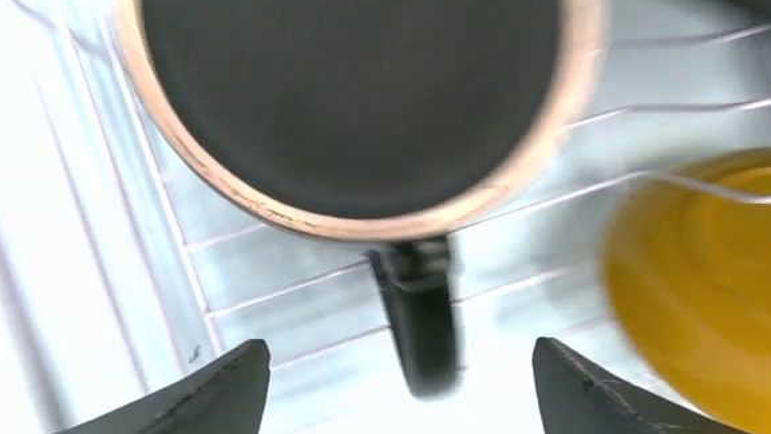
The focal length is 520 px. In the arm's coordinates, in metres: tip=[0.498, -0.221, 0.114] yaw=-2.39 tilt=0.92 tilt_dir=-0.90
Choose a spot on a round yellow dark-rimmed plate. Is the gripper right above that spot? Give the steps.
Round yellow dark-rimmed plate: at (718, 284)
Going straight down, the gripper lands at: (397, 349)
Offset right in the picture ~ 0.115 m
Offset up in the picture ~ 0.019 m
Picture right, in the arm's axes = (cos(yaw), sin(yaw)) = (cos(-2.39), sin(-2.39)) = (-0.731, -0.683)
Picture up, in the arm's axes = (-sin(yaw), cos(yaw)) = (0.683, -0.731)
Move = offset right * picture right + offset up * picture up = 0.115 * (-0.731, -0.683) + 0.019 * (0.683, -0.731) = (-0.071, -0.092) m
New position = tip + move = (0.498, -0.221) + (-0.071, -0.092) = (0.427, -0.313) m
Length of the move = sqrt((-0.071)**2 + (-0.092)**2) = 0.116 m
Lined up (within 0.02 m)? 0.116 >= 0.02, so no
